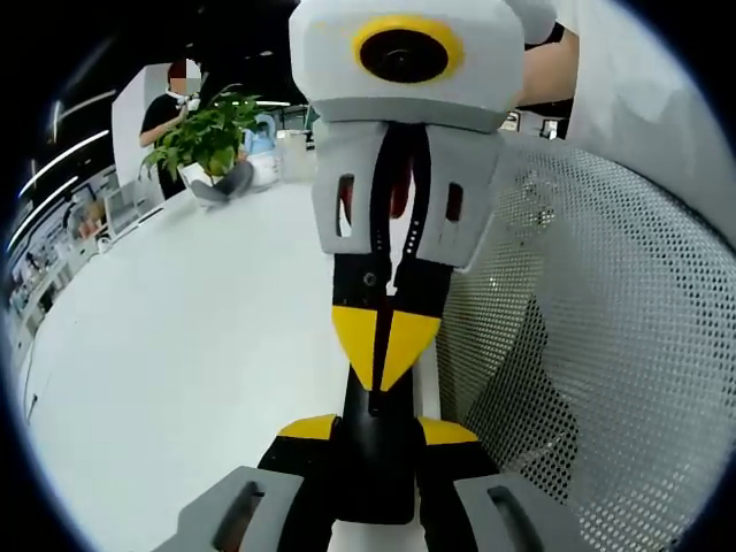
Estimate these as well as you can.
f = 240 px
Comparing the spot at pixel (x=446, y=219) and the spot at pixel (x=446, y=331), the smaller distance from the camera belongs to the spot at pixel (x=446, y=219).
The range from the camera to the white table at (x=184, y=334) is 6.7 in.
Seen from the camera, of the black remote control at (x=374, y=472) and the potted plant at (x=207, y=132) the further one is the potted plant.
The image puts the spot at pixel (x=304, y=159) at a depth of 20.5 in.
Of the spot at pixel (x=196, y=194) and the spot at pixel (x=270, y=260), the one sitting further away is the spot at pixel (x=196, y=194).
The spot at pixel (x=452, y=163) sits 3.2 in from the camera.
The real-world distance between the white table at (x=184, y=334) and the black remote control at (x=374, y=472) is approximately 8.1 in.
